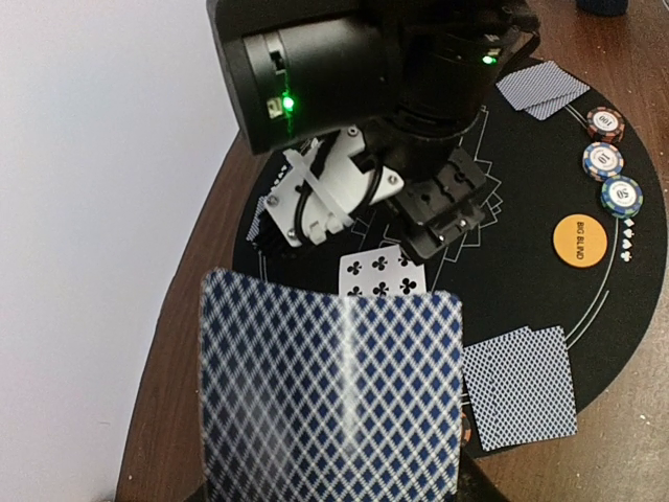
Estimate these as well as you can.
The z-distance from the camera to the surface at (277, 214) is 20.4 cm.
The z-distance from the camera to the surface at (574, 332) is 23.1 cm.
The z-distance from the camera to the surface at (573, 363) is 22.2 cm.
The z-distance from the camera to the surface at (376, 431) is 6.5 cm.
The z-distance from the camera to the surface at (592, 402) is 20.6 cm.
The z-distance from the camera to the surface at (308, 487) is 6.1 cm.
